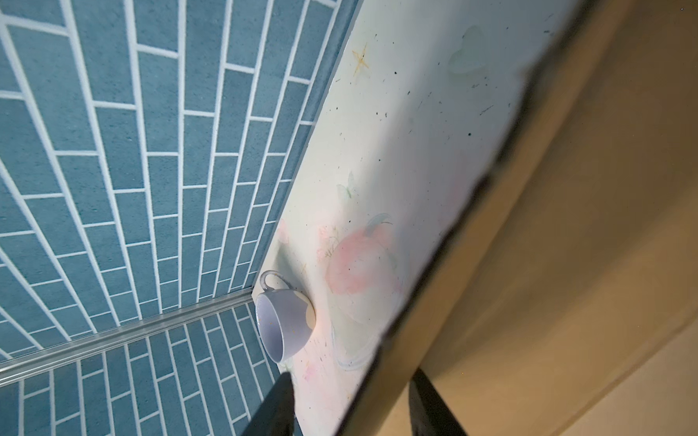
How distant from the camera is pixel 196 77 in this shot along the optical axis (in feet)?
1.024

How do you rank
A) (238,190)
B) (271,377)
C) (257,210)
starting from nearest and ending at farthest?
1. (238,190)
2. (257,210)
3. (271,377)

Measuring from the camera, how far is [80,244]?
1.294 feet

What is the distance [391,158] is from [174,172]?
31.6 centimetres

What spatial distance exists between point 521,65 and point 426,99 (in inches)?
3.28

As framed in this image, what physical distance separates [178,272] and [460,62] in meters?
0.625

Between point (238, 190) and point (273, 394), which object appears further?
point (238, 190)

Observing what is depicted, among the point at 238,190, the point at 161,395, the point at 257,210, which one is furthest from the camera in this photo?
the point at 161,395

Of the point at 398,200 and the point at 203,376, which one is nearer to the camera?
the point at 398,200

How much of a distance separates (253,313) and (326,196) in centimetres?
54.5

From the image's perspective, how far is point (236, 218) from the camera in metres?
0.532

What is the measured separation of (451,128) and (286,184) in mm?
357

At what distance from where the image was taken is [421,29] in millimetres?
267

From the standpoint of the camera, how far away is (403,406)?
3.55 inches

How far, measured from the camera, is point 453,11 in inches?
9.53

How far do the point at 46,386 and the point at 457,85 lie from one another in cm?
89.3

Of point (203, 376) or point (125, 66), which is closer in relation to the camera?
point (125, 66)

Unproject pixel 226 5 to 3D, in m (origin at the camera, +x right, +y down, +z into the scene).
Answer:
(-0.126, -0.204, 0.279)

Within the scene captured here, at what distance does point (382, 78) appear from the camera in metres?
0.311

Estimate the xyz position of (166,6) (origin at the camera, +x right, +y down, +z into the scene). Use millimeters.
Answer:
(-174, -187, 256)

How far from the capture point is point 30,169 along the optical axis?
0.293 m

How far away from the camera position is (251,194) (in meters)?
0.504

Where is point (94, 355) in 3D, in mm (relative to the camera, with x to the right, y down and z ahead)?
(-586, 295, 583)
